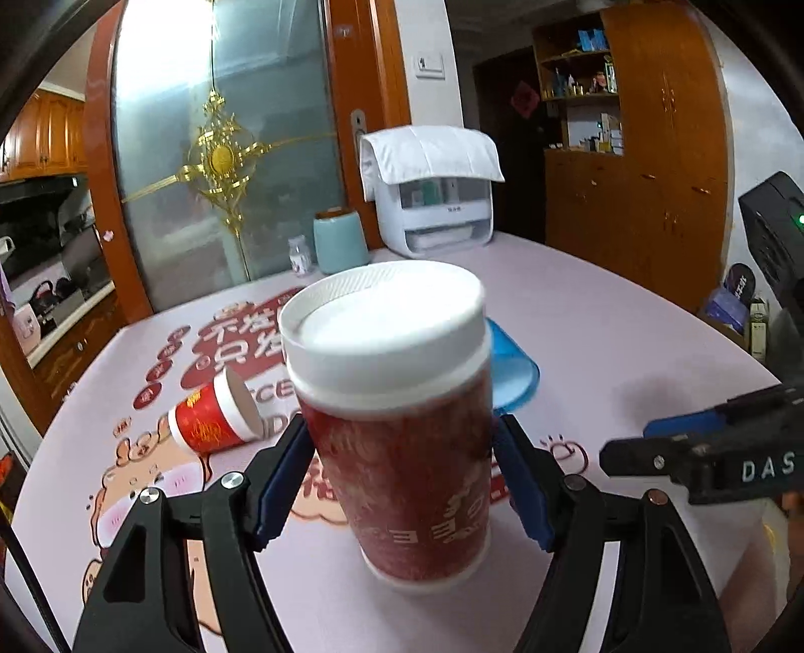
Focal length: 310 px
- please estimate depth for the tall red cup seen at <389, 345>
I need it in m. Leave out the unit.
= 0.075
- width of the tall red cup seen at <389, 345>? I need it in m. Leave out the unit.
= 0.061
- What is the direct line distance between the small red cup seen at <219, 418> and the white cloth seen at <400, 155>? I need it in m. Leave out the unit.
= 0.554
